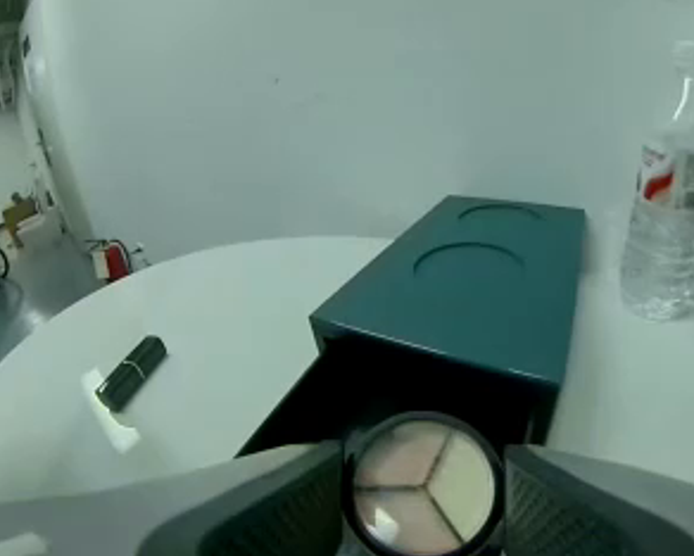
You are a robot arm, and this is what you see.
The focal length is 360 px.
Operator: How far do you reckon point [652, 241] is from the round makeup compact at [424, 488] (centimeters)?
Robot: 26.0 centimetres
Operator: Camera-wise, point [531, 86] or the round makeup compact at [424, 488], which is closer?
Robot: the round makeup compact at [424, 488]
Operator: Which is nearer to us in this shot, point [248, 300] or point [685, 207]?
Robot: point [685, 207]
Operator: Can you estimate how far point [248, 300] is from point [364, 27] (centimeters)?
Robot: 33.9 centimetres
